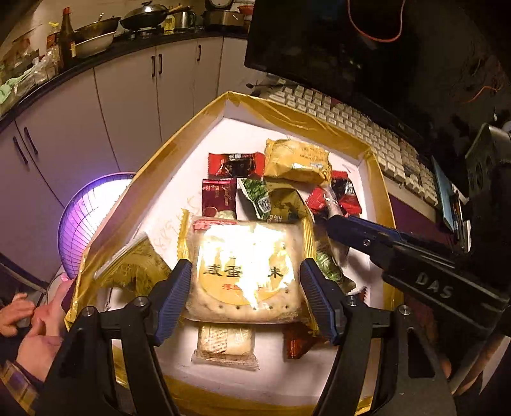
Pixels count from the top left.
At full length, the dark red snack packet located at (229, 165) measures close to 5.8 centimeters.
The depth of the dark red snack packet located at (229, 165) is 19.6 centimeters.
